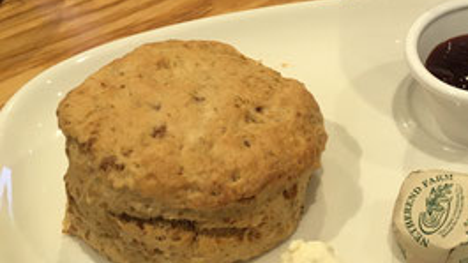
the scone observed depth ... 37.4 centimeters
the butter portion pack observed depth ... 37.2 centimeters
sensor-to-point column 173, row 230 distance ... 37.6 centimeters
nearer to lens (point column 195, row 186 / point column 355, row 20) ... point column 195, row 186
distance the butter portion pack at column 445, row 221 to the scone at column 186, row 157 ... 8.3 centimeters
